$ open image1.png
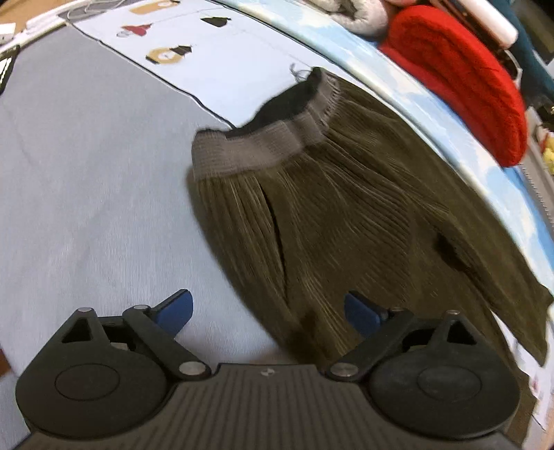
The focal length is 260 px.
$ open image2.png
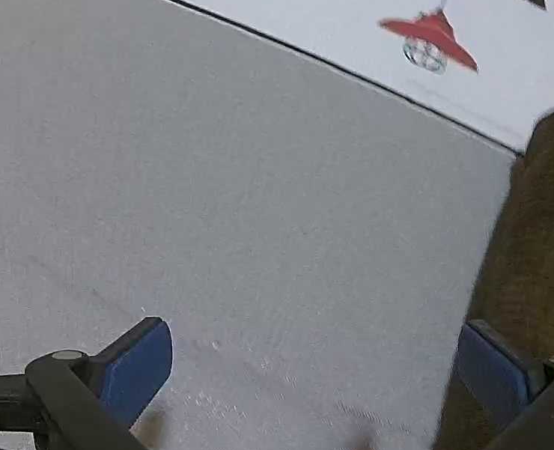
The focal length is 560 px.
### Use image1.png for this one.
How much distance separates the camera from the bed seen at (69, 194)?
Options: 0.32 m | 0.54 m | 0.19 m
0.19 m

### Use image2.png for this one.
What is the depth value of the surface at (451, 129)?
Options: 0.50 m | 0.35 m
0.35 m

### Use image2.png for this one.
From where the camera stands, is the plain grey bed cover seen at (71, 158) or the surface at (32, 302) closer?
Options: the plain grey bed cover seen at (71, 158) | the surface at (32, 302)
the surface at (32, 302)

